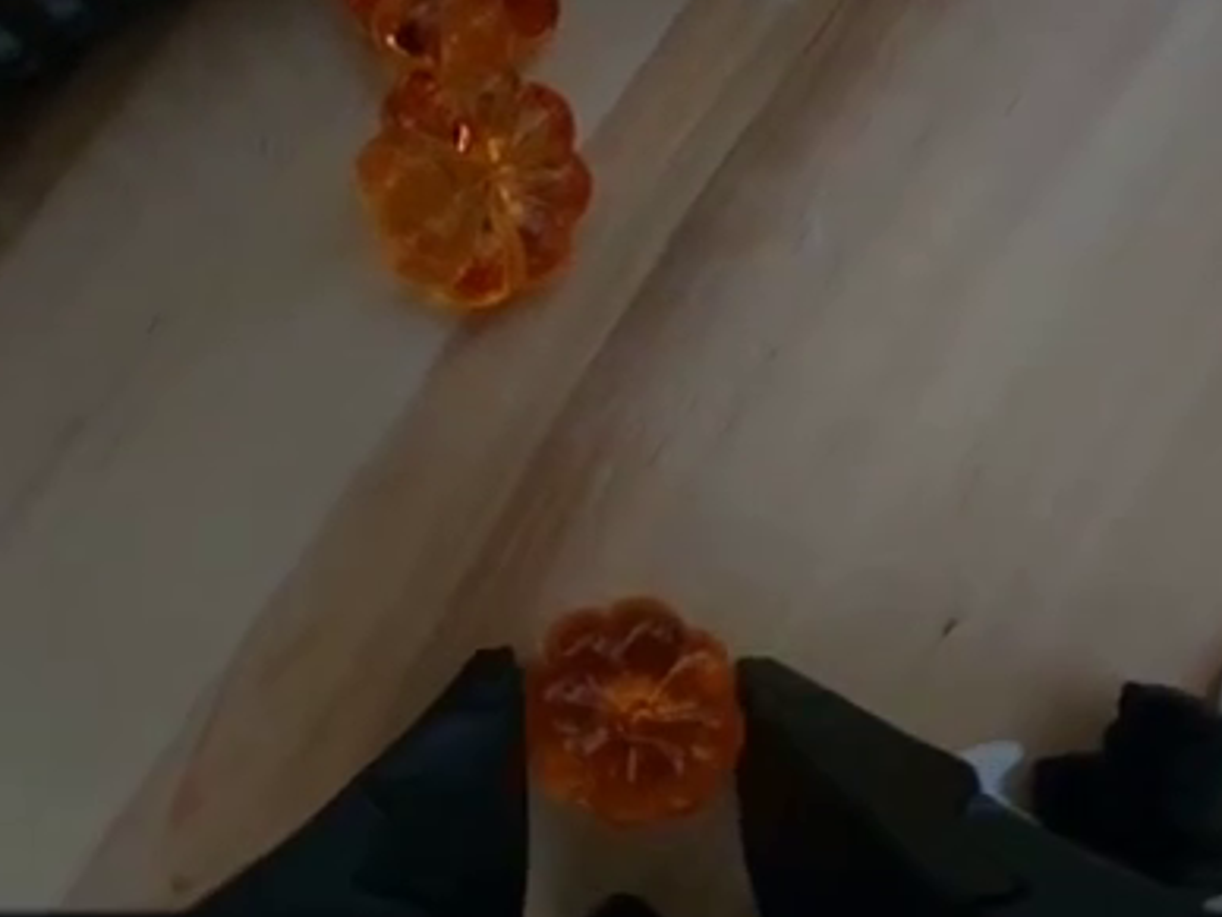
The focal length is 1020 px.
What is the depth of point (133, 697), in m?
0.098
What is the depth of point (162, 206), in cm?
9.6
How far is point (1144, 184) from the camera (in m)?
0.104
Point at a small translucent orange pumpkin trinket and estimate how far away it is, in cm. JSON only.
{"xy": [634, 707], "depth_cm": 9.2}
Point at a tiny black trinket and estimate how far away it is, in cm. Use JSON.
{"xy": [1157, 776], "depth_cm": 9.7}
